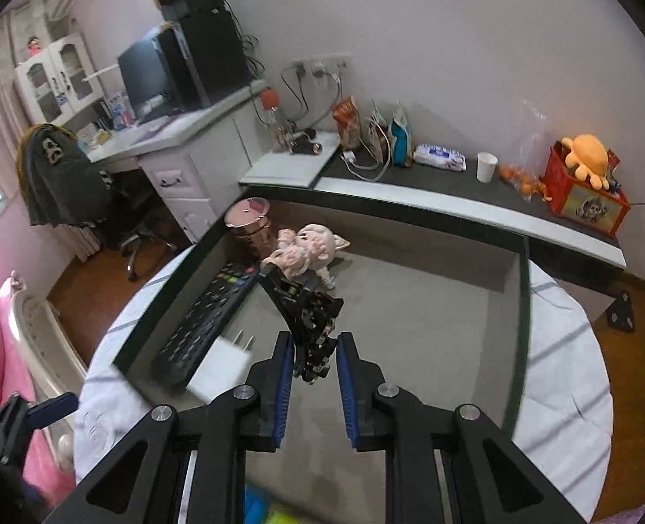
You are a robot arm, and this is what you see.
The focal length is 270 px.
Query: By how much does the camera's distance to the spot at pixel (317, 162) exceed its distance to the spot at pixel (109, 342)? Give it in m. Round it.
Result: 0.68 m.
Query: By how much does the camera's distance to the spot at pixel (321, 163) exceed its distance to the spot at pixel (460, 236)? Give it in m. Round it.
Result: 0.71 m.
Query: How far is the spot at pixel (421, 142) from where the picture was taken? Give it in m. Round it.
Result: 0.93 m.
